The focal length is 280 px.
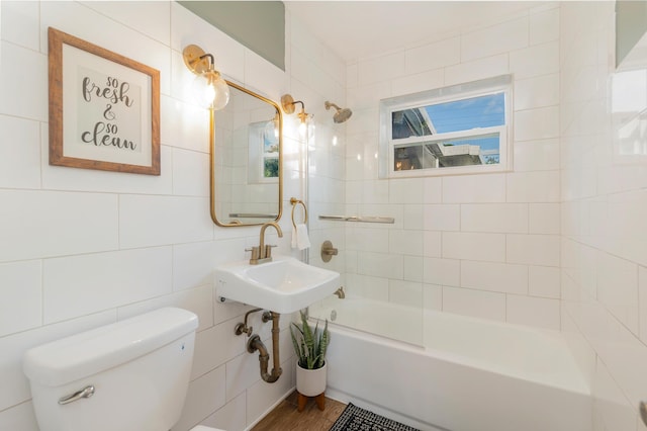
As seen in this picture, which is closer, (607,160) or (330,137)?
(607,160)

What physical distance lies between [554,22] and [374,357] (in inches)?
95.6

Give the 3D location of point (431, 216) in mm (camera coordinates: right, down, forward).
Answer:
(858, 4, 2225)

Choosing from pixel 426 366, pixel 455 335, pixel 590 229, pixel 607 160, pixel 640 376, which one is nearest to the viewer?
pixel 640 376

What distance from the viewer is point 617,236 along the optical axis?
36.2 inches

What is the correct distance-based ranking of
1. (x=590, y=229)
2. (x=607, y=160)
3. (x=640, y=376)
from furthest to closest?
(x=590, y=229) → (x=607, y=160) → (x=640, y=376)

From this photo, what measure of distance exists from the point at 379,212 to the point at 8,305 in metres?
1.90

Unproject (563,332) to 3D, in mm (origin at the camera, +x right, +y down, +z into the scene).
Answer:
(1556, 757, 1810)

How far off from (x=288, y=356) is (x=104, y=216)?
1399 millimetres

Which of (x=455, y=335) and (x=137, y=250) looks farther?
(x=455, y=335)

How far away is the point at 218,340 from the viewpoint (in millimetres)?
1378

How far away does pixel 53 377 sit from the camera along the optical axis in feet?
2.30

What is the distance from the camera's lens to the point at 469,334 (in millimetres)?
2023

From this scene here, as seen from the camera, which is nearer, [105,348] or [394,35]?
[105,348]

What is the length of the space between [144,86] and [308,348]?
162cm

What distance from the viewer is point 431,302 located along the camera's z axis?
2230mm

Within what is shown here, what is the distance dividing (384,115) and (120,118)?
6.59 ft

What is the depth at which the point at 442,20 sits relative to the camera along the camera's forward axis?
1984mm

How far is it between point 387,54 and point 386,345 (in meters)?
2.26

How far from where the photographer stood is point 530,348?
1.81 meters

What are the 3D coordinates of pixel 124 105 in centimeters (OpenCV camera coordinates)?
(-73, -40, 103)

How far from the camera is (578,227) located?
4.65 feet

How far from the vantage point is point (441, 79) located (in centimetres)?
217
